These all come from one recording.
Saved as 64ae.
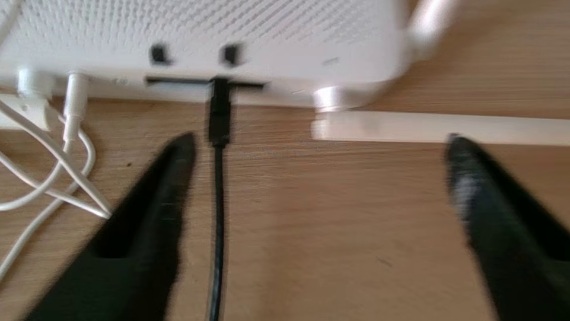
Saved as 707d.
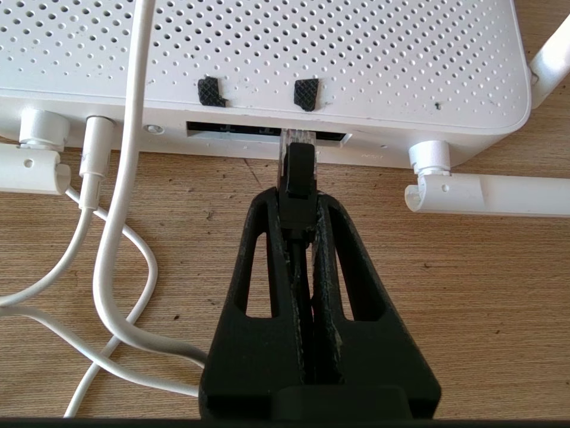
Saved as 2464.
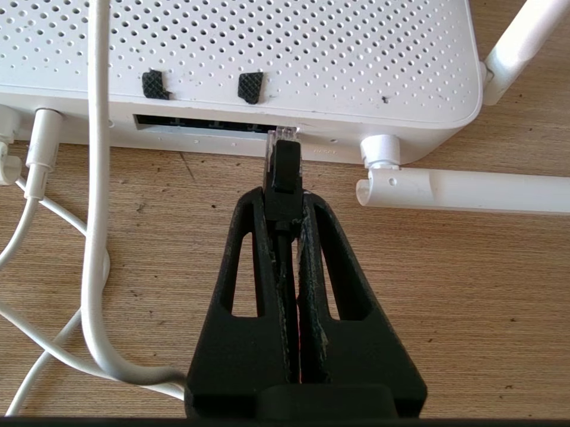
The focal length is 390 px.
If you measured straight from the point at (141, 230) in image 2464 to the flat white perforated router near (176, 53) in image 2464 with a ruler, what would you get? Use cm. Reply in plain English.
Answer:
It comes to 6.7 cm.
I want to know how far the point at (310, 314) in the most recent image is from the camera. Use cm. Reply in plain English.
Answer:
The point at (310, 314) in the most recent image sits about 8.7 cm away.
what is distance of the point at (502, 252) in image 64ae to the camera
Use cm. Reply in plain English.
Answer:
It's roughly 8.3 cm from the lens.
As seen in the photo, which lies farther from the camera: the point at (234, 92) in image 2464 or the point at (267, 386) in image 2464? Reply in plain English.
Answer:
The point at (234, 92) in image 2464 is the farther one.
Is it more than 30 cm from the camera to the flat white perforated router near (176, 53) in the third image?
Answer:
No.
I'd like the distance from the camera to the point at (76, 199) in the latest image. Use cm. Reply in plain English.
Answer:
Close to 14.4 cm.
